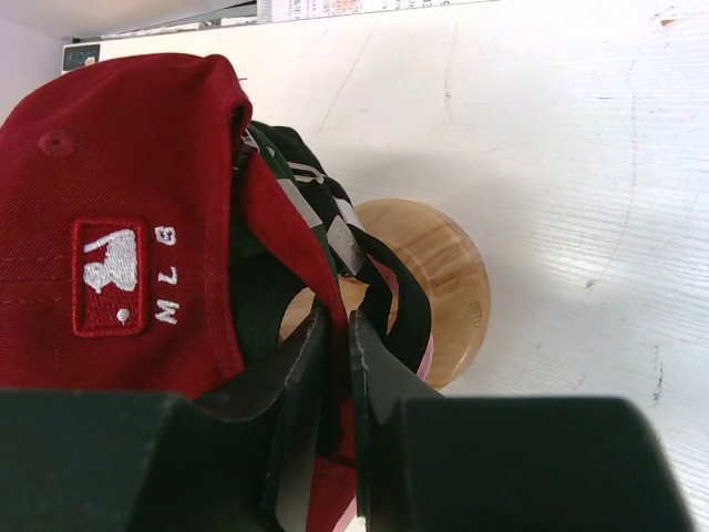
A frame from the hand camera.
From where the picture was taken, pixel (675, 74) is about 9.7in away.
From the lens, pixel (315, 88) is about 15.4in away.
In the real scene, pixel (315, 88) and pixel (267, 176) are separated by 11.1in, point to point.
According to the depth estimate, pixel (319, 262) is 5.5in from the camera.
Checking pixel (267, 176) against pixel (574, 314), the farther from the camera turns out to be pixel (574, 314).
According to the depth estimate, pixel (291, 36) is 16.0in from the camera.
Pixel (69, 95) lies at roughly 5.4in from the camera.
